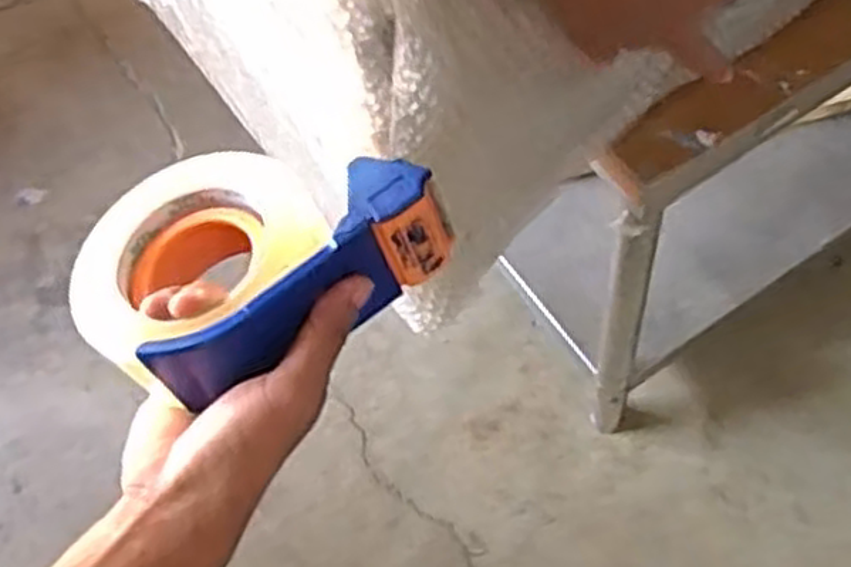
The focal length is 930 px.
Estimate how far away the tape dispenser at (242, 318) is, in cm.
46.3
